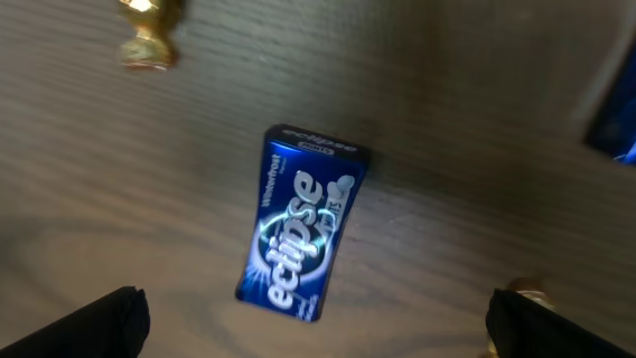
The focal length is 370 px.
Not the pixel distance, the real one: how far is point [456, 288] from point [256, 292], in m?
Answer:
It comes to 0.092m.
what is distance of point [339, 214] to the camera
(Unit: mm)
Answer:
Around 149mm.
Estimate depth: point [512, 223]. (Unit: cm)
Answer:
I'd say 15.2cm.
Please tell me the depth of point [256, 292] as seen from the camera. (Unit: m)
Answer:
Its depth is about 0.172m.
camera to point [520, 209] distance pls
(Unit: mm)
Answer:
I'd say 149mm.
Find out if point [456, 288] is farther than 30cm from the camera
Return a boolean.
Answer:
False
